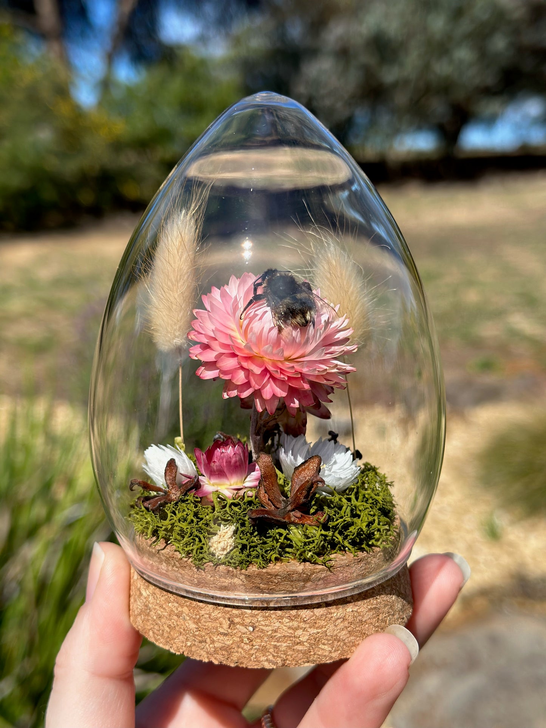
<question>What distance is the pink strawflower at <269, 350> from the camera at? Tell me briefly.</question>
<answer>Approximately 8.3 in.</answer>
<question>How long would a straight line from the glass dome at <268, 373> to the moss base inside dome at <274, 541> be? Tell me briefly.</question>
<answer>The distance is about 1.5 in.</answer>
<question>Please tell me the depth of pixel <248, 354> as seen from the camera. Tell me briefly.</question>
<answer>About 8.3 in from the camera.</answer>
